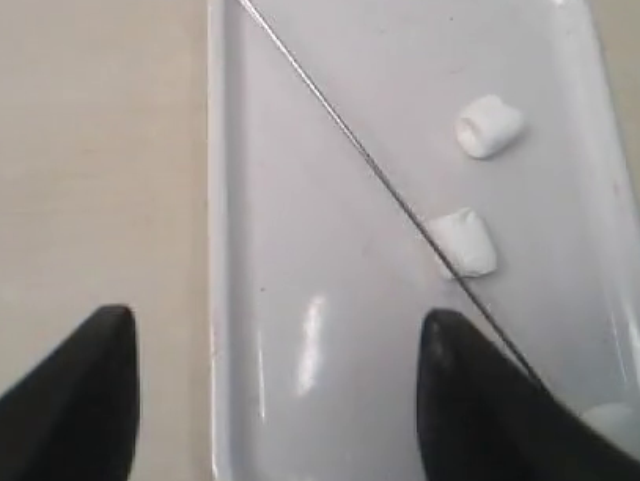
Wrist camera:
(1) Which is closer to the camera if you compare point (44, 143) and point (382, 40)?
Solution: Point (44, 143).
(2) What's the distance to the white tray at (301, 175) from the camera position (cm)? A rough figure will do. Spell it out.
Solution: Thirty-one centimetres.
(3) What's the z-distance of the metal skewer at (324, 104) from the camera (cm)? A rough figure will do. Spell it out.
Solution: Thirty-two centimetres.
(4) Find the distance between point (57, 286) and the camera. I need it in cm. A rough figure will do. Spell it out.
Solution: Twenty-six centimetres.
